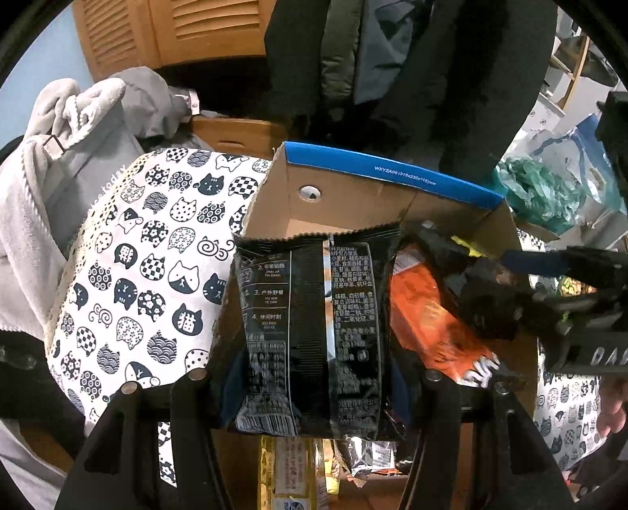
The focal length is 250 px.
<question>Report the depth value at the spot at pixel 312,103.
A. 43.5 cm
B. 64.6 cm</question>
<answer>A</answer>
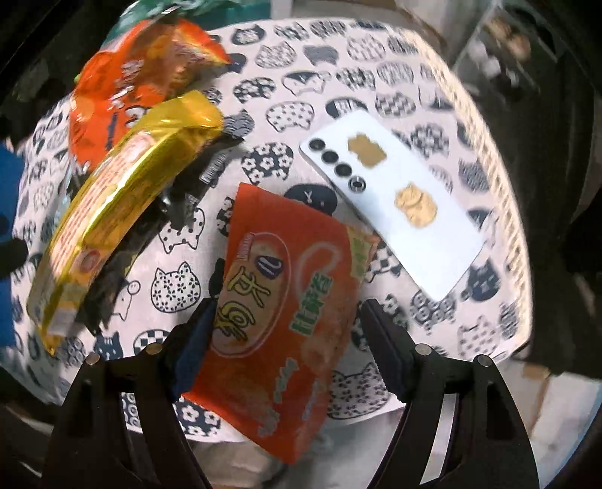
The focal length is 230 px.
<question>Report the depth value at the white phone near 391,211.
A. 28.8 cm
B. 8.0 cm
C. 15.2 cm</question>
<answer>C</answer>
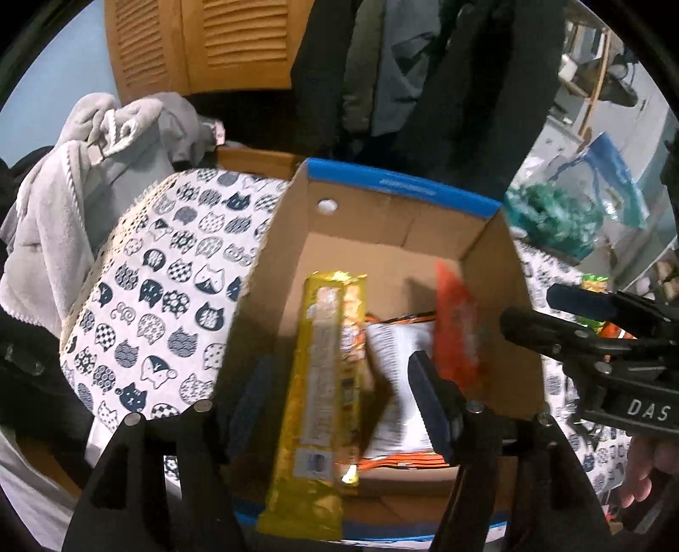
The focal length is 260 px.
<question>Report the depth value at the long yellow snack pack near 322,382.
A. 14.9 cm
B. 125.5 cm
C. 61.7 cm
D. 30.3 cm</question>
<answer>A</answer>
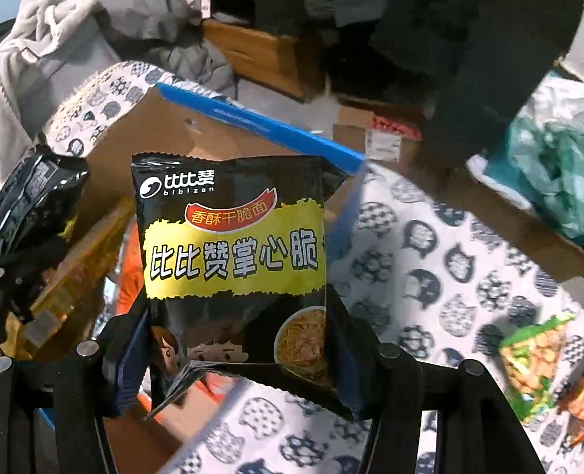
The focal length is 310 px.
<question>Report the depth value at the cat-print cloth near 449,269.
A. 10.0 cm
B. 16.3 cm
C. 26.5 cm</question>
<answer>C</answer>
